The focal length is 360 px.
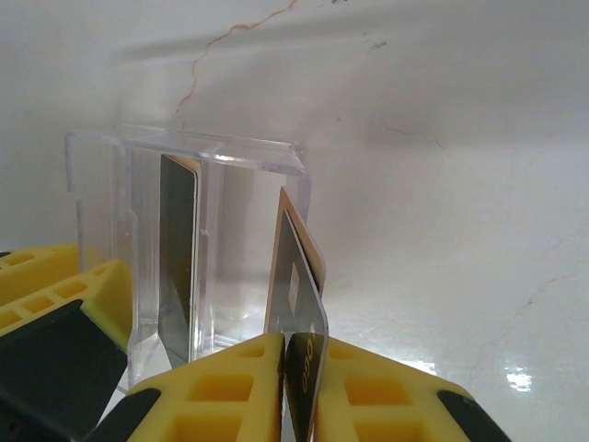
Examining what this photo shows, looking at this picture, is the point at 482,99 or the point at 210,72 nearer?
the point at 482,99

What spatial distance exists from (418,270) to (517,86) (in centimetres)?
7.9

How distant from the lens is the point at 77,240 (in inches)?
7.82

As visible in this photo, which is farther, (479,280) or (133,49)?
(133,49)

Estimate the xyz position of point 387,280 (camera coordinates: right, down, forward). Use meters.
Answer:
(0.042, 0.026, 0.159)

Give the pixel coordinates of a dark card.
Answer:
[296, 276]

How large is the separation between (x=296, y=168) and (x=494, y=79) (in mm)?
81

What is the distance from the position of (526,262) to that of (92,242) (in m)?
0.21

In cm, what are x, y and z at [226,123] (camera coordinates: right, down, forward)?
(-3.0, -4.4, 16.3)

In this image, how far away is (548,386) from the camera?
15.0cm

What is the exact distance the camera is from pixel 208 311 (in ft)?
0.61

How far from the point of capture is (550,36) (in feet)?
0.41

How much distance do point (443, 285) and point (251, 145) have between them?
10.3 centimetres

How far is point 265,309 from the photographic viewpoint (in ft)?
0.59

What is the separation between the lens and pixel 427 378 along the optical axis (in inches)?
2.68

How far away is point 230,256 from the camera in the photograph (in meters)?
0.18

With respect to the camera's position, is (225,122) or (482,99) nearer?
(482,99)

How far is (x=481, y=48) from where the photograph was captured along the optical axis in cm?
13.0
